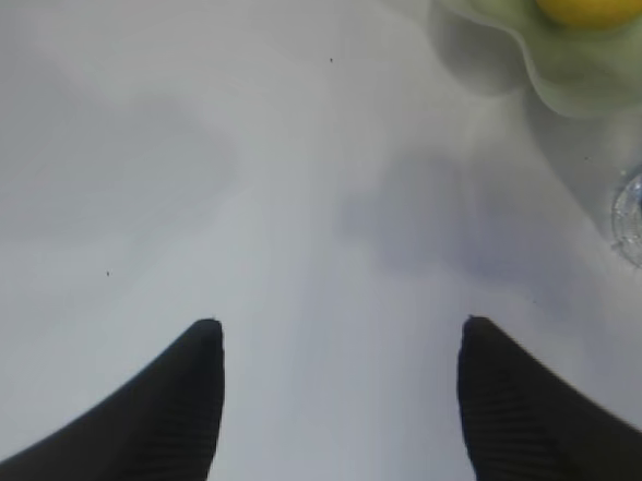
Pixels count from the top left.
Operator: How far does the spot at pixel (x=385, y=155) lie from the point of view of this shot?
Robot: 26.5cm.
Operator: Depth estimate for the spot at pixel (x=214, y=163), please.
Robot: The camera is 26.0cm from the spot at pixel (x=214, y=163).
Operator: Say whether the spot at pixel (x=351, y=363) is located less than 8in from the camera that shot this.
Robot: no
